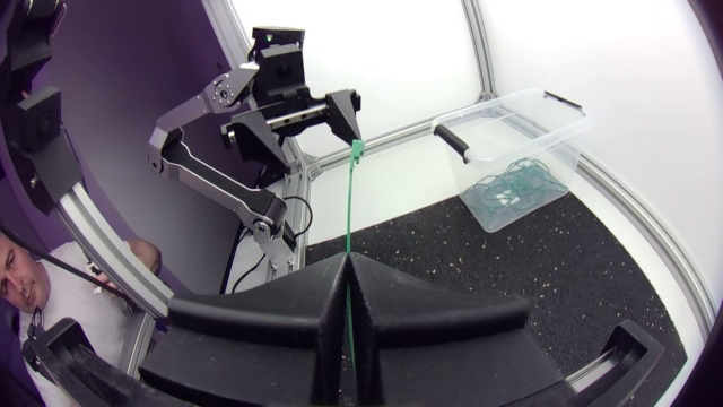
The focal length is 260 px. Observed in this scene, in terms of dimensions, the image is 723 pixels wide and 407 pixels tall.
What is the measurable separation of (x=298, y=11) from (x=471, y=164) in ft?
2.14

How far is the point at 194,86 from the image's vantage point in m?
2.06

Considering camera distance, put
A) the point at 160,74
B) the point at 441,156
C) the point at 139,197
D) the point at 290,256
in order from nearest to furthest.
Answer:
the point at 290,256
the point at 441,156
the point at 139,197
the point at 160,74

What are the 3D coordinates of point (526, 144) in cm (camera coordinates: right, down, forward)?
(25.2, -6.7, 30.1)

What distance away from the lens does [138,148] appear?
4.100 feet

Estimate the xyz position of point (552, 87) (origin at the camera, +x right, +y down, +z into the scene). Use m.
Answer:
(0.519, -0.265, 0.467)

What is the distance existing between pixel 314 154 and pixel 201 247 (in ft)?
4.43

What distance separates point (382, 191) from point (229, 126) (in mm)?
468

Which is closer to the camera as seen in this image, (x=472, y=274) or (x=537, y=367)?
(x=537, y=367)

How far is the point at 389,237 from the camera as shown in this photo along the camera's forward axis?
0.51 meters

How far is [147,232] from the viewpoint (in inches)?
46.09

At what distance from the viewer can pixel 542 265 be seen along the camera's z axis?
319 mm

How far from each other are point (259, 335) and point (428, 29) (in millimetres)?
870

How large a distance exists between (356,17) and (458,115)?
1.513 feet

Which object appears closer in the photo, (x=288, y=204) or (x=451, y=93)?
(x=288, y=204)

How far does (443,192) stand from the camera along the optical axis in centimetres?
56.7

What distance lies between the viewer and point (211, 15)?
0.55 meters

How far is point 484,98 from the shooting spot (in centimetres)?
78.2

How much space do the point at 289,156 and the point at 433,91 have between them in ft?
1.73

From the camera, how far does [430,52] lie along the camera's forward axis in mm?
715

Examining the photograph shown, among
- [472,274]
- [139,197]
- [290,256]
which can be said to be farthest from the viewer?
[139,197]

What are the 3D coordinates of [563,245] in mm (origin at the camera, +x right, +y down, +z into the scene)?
(366, 95, 323)

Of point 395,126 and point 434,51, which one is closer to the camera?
point 434,51
